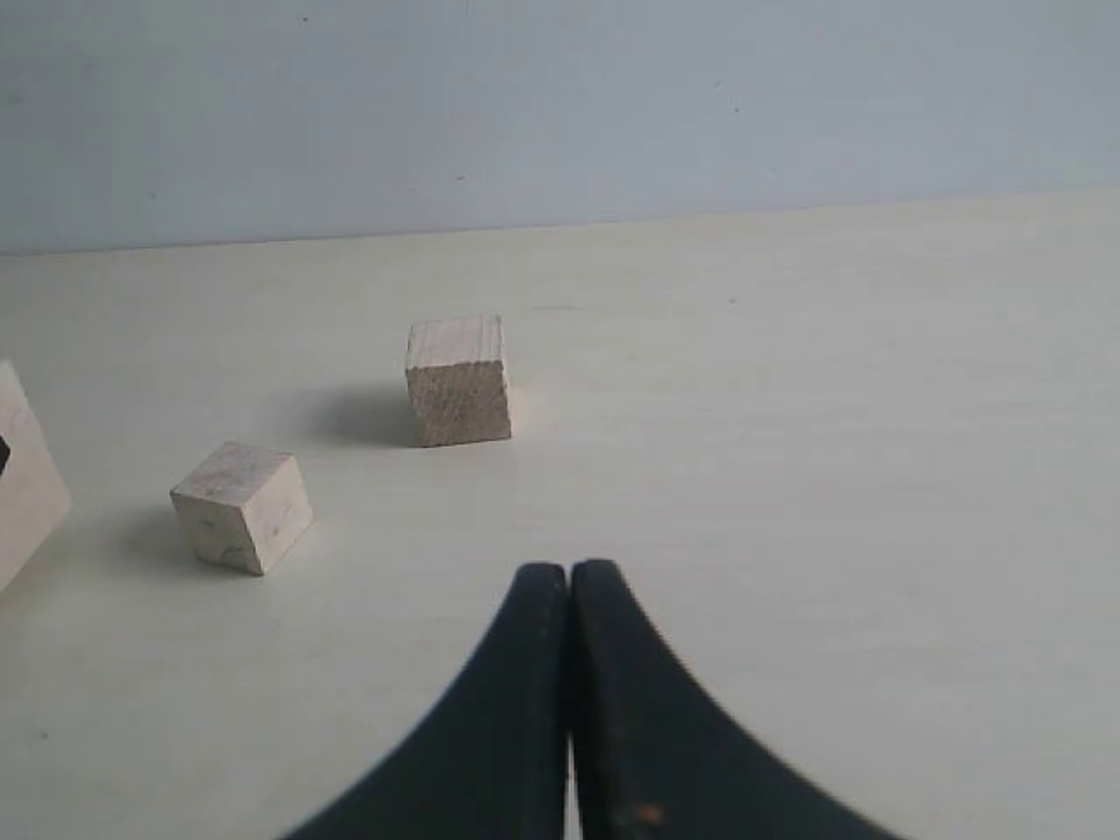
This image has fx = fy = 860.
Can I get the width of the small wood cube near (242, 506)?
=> Approximately 6.0cm.
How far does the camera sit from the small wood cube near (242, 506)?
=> Approximately 36.3cm.
